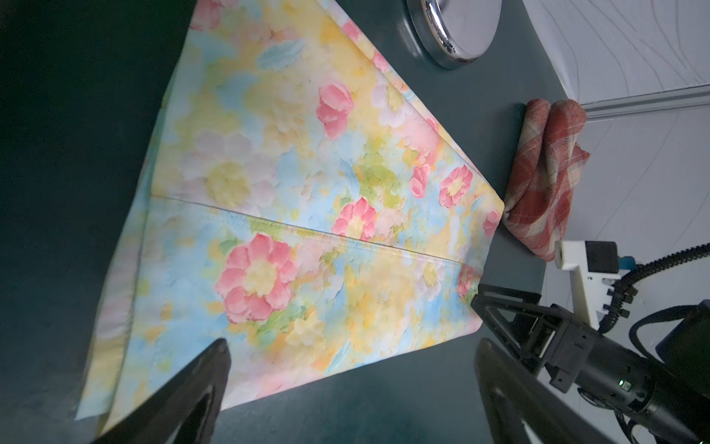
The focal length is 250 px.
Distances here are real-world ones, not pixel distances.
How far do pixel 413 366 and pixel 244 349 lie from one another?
209mm

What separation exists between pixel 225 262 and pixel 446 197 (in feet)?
0.719

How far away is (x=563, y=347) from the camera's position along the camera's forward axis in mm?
229

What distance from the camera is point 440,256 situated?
277 millimetres

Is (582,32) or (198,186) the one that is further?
(582,32)

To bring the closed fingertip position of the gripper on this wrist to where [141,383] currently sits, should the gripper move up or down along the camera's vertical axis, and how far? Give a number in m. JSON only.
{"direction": "down", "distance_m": 0.026}

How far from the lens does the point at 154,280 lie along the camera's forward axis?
0.121m

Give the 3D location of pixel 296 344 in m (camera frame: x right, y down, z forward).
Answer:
(-0.039, 0.084, 0.172)

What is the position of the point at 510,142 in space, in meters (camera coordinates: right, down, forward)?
(0.241, -0.104, 0.377)

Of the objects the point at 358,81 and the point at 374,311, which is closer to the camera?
the point at 358,81

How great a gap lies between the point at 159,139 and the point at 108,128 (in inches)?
0.76

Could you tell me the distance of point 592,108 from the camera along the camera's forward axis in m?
0.567

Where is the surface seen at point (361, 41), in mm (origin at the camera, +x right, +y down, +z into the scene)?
(6, -116, 178)

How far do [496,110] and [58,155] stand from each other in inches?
16.16

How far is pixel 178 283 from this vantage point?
0.127 meters

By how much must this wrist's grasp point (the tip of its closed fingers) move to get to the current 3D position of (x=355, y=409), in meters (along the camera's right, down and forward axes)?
(0.003, 0.120, 0.138)

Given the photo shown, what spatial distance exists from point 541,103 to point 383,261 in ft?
1.171

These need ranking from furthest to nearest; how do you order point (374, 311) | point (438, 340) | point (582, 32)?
1. point (582, 32)
2. point (438, 340)
3. point (374, 311)

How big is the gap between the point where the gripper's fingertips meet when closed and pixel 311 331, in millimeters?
94

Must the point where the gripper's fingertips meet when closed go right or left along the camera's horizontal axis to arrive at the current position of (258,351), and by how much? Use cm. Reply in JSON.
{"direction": "left", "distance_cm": 5.9}

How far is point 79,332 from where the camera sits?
114mm

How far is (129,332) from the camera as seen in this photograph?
11.7 cm

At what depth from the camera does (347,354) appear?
0.668ft

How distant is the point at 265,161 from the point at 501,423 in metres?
0.153

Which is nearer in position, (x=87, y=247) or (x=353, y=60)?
(x=87, y=247)

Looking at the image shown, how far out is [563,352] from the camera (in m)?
0.229

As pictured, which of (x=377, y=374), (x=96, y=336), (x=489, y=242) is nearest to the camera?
(x=96, y=336)
